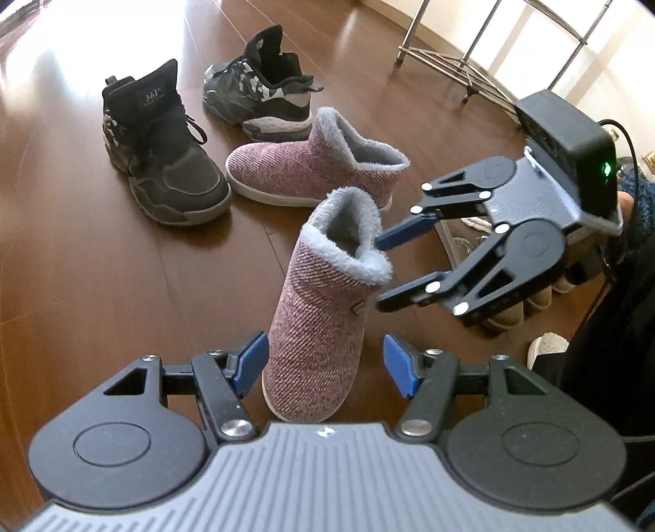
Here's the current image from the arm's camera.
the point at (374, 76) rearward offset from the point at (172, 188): 37.7 cm
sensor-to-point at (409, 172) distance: 53.6 cm
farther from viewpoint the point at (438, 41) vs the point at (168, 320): the point at (438, 41)
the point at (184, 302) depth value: 32.9 cm
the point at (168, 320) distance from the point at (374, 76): 76.2 cm
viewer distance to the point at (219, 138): 46.0 cm
